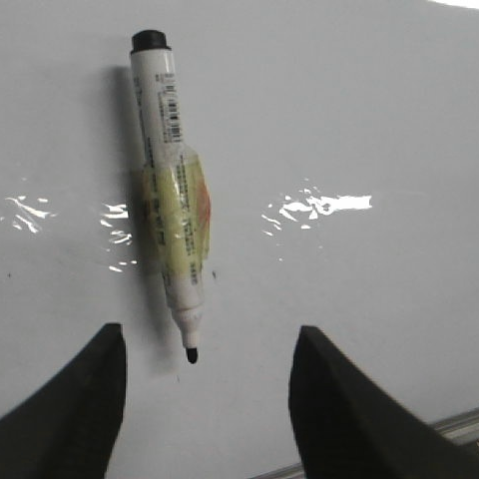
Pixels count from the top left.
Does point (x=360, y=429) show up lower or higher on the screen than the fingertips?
lower
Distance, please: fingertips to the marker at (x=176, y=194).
0.085 m
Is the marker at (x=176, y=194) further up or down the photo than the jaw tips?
up
